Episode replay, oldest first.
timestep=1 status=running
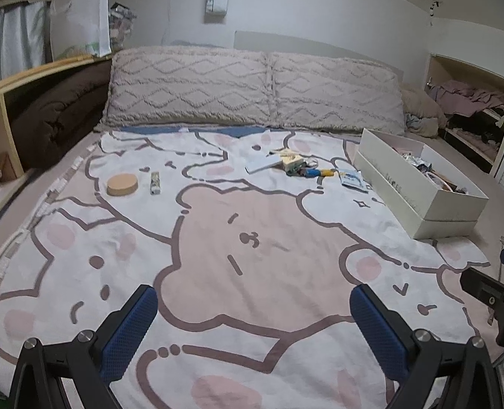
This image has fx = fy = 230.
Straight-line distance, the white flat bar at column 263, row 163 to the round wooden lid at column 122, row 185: 311 millimeters.
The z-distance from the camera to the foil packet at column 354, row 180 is 507 millimeters.
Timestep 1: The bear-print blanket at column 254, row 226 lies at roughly 363 millimeters from the camera.
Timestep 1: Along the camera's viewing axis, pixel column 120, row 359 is 62 millimeters out.
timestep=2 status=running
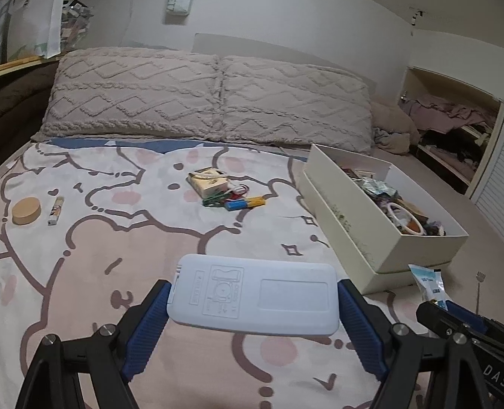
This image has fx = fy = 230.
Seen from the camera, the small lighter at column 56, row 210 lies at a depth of 303 millimeters.
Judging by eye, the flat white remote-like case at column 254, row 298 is 96 millimeters from the camera.
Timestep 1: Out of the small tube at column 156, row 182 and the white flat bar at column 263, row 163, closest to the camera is the small tube.
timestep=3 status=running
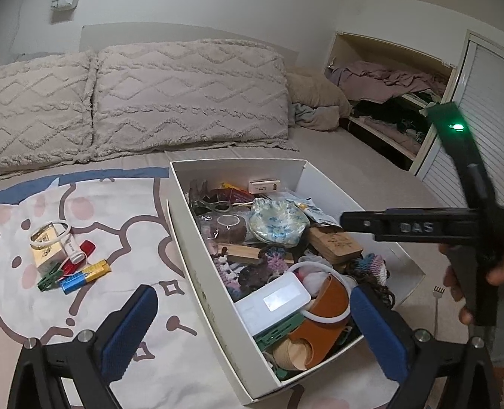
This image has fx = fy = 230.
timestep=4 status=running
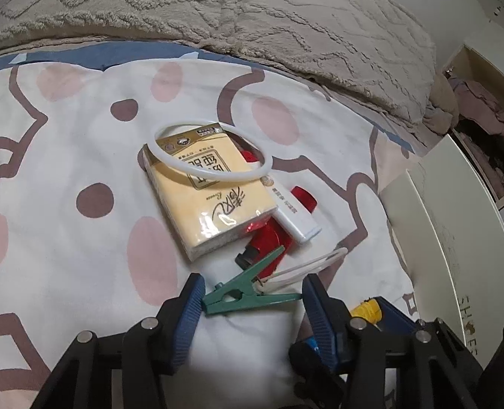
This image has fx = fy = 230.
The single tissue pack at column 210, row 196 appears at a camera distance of 116 millimeters.
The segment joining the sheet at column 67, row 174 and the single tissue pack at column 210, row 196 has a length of 98 millimeters.
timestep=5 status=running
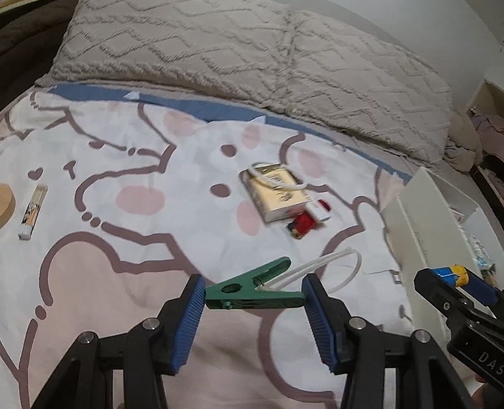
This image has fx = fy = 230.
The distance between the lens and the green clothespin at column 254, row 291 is 109 millimeters.
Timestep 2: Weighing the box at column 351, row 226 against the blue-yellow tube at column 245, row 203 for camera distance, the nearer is the box.
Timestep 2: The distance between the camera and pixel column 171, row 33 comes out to 926 millimeters.
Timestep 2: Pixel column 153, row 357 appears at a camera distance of 173 millimeters.
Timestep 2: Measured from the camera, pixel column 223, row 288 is 99 millimeters away.
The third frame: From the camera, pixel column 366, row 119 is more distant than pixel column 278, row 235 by 877 millimeters.
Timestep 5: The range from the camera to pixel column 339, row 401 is 139 millimeters.
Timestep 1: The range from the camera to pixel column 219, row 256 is 304 millimeters.
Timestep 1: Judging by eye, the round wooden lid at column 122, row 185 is 404 millimeters from the camera.
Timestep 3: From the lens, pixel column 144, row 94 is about 555 millimeters away.
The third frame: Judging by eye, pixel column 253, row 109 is 720 millimeters from the camera.
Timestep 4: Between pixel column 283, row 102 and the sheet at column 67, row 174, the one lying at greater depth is pixel column 283, row 102.
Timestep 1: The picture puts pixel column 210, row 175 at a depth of 487 millimeters.
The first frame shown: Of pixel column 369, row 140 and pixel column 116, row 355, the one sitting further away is pixel column 369, row 140.
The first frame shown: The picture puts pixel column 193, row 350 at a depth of 190 millimeters.
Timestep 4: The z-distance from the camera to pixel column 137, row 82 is 163 millimeters.
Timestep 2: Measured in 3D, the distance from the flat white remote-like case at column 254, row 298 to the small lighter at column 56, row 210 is 412 millimeters.
